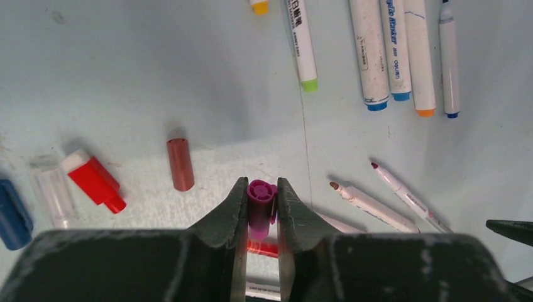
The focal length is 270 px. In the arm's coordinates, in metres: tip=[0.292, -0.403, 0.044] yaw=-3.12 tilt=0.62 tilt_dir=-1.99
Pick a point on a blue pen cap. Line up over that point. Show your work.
Blue pen cap: at (16, 220)
Spot straight below the gripper: (250, 162)
Offset right in the image ≈ -0.131 m
Offset up in the image ≈ -0.017 m
Image right, in the arm's axes = (cos(yaw), sin(yaw)) = (cos(-3.12), sin(-3.12)) = (-1.000, -0.022)
Image up, in the arm's axes = (-sin(yaw), cos(yaw)) = (0.022, -1.000)
Move = offset right * image right + offset up * image up = -0.131 * (-1.000, -0.022) + (-0.017) * (0.022, -1.000) = (0.131, 0.020) m
New position = tip + move = (0.292, -0.403) + (0.131, 0.020) = (0.423, -0.383) m
Length of the move = sqrt(0.131^2 + 0.020^2) = 0.133 m
Lined up before moving (within 0.02 m)? 0.133 >= 0.02, so no
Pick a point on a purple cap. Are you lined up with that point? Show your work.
Purple cap: at (261, 191)
Spot straight below the gripper: (250, 162)
Offset right in the image ≈ -0.009 m (as if seen from straight overhead; perspective puts the point's pixel right of the landing spot)
Offset up in the image ≈ 0.009 m (as if seen from straight overhead; perspective puts the point's pixel below the landing spot)
Image right, in the arm's axes = (cos(yaw), sin(yaw)) = (cos(-3.12), sin(-3.12)) = (-1.000, -0.022)
Image up, in the arm's axes = (-sin(yaw), cos(yaw)) = (0.022, -1.000)
Move = offset right * image right + offset up * image up = -0.009 * (-1.000, -0.022) + 0.009 * (0.022, -1.000) = (0.009, -0.009) m
New position = tip + move = (0.292, -0.403) + (0.009, -0.009) = (0.301, -0.412) m
Length of the move = sqrt(0.009^2 + (-0.009)^2) = 0.013 m
Lined up (within 0.02 m)? 0.013 < 0.02, so yes
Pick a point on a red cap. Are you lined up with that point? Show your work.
Red cap: at (85, 171)
Spot straight below the gripper: (250, 162)
Offset right in the image ≈ -0.093 m
Offset up in the image ≈ 0.009 m (as if seen from straight overhead; perspective puts the point's pixel below the landing spot)
Image right, in the arm's axes = (cos(yaw), sin(yaw)) = (cos(-3.12), sin(-3.12)) = (-1.000, -0.022)
Image up, in the arm's axes = (-sin(yaw), cos(yaw)) = (0.022, -1.000)
Move = offset right * image right + offset up * image up = -0.093 * (-1.000, -0.022) + 0.009 * (0.022, -1.000) = (0.093, -0.007) m
New position = tip + move = (0.292, -0.403) + (0.093, -0.007) = (0.385, -0.410) m
Length of the move = sqrt(0.093^2 + (-0.007)^2) = 0.093 m
Lined up (within 0.02 m)? 0.093 >= 0.02, so no
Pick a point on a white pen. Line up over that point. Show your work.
White pen: at (402, 192)
Spot straight below the gripper: (250, 162)
Offset right in the image ≈ 0.129 m
Offset up in the image ≈ -0.040 m
Image right, in the arm's axes = (cos(yaw), sin(yaw)) = (cos(-3.12), sin(-3.12)) = (-1.000, -0.022)
Image up, in the arm's axes = (-sin(yaw), cos(yaw)) = (0.022, -1.000)
Move = offset right * image right + offset up * image up = 0.129 * (-1.000, -0.022) + (-0.040) * (0.022, -1.000) = (-0.130, 0.037) m
New position = tip + move = (0.292, -0.403) + (-0.130, 0.037) = (0.162, -0.366) m
Length of the move = sqrt((-0.130)^2 + 0.037^2) = 0.135 m
Lined up before moving (within 0.02 m)? 0.135 >= 0.02, so no
